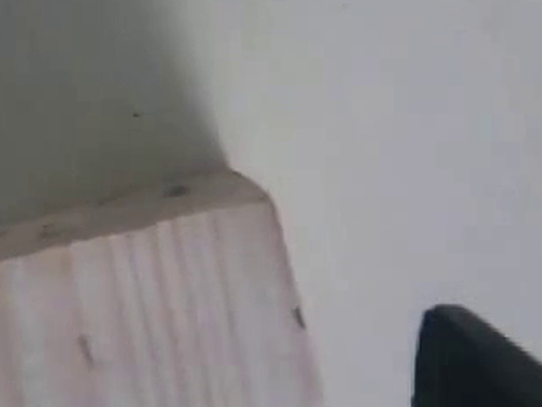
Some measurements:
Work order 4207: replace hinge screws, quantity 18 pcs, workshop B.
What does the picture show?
A blurry close-up shows a pale wooden piece with streaked grain and a few dark marks against a plain light grey background, with a dark shape at the lower right.
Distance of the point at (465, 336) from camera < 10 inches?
yes
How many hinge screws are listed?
18 pcs
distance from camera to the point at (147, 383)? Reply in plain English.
It's 4.8 inches away.
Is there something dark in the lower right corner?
Yes, a blurry dark shape is in the lower right corner.
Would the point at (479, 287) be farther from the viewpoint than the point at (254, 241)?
yes
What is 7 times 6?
7 times 6 is 42.
